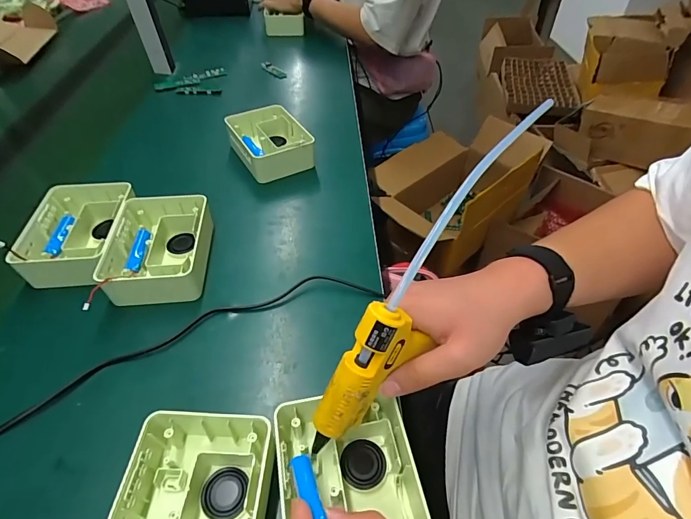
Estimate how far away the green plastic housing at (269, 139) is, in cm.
65.0
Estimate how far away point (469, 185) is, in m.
0.310
